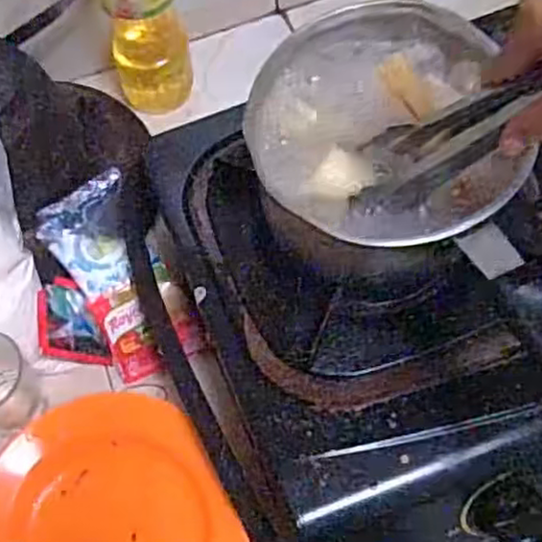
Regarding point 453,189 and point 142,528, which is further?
point 142,528

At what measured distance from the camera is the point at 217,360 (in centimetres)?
51.2

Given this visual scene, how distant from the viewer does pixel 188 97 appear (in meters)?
0.713

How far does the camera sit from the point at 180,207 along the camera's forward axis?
540 mm

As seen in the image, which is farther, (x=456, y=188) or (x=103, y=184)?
(x=103, y=184)

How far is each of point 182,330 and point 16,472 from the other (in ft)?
0.579

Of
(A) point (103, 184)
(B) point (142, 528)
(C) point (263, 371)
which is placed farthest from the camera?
(A) point (103, 184)

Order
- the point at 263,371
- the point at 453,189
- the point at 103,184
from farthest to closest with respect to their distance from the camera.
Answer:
the point at 103,184
the point at 263,371
the point at 453,189

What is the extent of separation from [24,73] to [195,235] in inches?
8.61

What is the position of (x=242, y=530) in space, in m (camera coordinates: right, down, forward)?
(-0.023, 0.195, 0.505)

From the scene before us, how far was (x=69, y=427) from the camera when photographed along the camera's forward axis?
0.548m

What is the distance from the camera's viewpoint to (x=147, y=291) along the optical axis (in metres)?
0.562

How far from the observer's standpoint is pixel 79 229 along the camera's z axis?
58.7 centimetres

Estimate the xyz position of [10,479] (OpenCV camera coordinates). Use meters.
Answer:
(-0.209, 0.167, 0.520)

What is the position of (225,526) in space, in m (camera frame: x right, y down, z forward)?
(-0.035, 0.194, 0.508)

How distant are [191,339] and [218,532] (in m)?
0.149

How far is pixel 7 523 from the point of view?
1.656 feet

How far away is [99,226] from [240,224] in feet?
0.517

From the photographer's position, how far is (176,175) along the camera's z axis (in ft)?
1.799

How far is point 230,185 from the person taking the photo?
0.517 meters

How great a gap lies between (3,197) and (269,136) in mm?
223

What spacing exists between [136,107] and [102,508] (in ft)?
1.282

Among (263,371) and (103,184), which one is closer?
(263,371)
